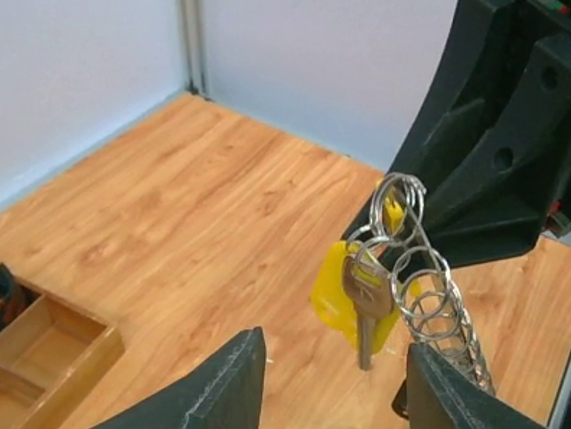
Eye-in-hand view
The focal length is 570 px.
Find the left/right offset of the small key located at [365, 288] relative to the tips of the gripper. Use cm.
right: 1.0
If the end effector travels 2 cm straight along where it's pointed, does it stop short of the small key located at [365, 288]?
Yes
